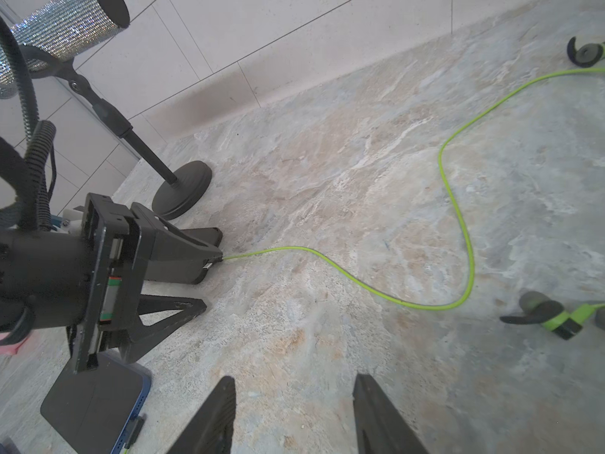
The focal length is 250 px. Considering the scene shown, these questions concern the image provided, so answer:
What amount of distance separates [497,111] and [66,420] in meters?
0.509

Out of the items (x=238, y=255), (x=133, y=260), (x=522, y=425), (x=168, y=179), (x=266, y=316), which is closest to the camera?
(x=522, y=425)

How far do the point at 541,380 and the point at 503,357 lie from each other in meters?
0.016

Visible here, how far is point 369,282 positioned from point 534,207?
0.398 feet

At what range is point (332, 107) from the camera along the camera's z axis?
0.380 meters

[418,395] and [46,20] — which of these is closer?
[418,395]

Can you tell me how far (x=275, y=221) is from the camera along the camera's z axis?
0.290 metres

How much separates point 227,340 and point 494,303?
20.4cm

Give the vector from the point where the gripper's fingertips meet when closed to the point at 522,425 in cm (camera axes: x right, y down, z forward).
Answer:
(11.0, 3.5, 3.1)

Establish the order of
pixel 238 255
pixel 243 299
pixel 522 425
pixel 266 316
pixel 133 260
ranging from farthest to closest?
pixel 238 255 > pixel 243 299 > pixel 266 316 > pixel 133 260 > pixel 522 425

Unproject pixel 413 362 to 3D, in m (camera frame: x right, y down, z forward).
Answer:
(0.069, 0.079, 0.156)

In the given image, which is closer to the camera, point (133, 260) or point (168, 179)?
point (133, 260)

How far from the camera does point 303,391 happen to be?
172mm

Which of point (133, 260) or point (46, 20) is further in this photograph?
point (46, 20)

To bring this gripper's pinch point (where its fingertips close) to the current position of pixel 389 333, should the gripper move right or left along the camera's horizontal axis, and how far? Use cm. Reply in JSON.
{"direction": "right", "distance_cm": 6.2}

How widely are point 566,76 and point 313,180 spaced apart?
0.780 ft

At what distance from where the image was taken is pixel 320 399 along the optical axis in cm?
16.5

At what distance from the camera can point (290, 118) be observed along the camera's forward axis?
41.9 cm

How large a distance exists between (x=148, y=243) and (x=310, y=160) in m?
0.215

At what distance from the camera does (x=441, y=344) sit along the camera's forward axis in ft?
0.512

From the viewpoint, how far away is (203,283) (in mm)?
279

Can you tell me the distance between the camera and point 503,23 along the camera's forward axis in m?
0.319

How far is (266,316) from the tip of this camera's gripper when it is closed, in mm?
133

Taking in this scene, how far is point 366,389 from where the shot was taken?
3.21 inches

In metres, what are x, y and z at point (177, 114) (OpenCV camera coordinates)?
(-0.284, -0.235, 0.577)

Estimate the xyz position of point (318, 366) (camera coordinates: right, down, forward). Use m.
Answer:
(0.011, 0.094, 0.178)

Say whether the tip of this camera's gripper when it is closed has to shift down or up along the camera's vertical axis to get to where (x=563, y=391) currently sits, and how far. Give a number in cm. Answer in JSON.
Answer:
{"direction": "down", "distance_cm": 1.9}
